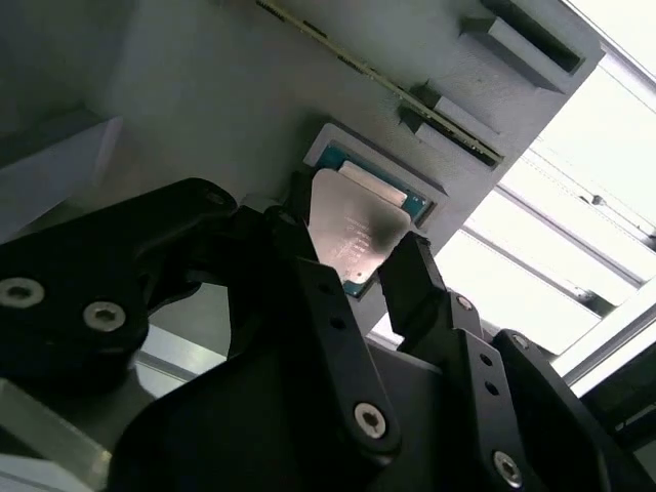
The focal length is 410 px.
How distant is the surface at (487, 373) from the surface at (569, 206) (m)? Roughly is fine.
0.13
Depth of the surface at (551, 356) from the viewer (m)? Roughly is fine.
0.22
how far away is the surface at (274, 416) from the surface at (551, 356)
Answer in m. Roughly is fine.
0.21
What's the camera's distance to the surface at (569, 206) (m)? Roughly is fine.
0.18
